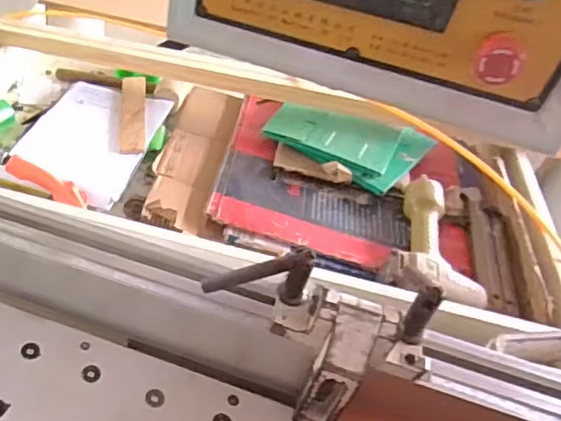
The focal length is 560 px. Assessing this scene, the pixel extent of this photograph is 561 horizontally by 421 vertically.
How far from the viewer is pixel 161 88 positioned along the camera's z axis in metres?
1.114

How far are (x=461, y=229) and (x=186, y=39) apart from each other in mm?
592

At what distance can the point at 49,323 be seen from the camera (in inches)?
24.77

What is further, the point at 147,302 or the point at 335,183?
the point at 335,183

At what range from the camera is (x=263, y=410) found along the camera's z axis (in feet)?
2.059

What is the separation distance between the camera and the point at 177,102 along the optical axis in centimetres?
110.2

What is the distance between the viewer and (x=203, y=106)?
113.4cm

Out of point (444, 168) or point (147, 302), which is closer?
point (147, 302)

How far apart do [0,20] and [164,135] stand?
41.6 cm

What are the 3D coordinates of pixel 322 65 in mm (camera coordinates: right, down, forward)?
(38, -150, 601)

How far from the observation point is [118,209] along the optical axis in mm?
897

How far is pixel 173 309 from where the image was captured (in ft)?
2.358

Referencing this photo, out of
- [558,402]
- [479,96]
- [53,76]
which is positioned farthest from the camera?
[53,76]

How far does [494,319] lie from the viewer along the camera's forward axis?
783 millimetres

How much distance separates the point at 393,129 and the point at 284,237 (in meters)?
0.351

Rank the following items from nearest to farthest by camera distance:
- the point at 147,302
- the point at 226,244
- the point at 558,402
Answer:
the point at 558,402 → the point at 147,302 → the point at 226,244

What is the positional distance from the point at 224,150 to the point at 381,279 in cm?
37.3

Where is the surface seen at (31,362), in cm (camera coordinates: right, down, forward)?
(-28.0, 17.3, 58.5)

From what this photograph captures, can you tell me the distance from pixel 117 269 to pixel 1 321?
164 mm

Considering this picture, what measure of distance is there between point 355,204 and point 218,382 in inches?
18.36

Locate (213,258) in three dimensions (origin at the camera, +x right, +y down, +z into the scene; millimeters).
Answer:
(-102, 70, 825)

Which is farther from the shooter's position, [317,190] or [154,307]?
[317,190]

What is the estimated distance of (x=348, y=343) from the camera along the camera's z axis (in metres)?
0.557
